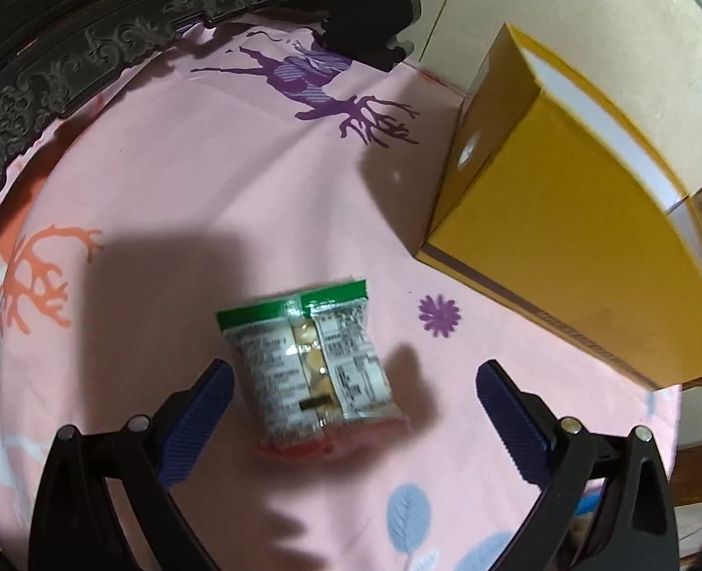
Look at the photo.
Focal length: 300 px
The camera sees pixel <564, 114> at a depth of 7.0 centimeters.
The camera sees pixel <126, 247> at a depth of 13.7 centimeters.
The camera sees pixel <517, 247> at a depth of 13.3 centimeters.
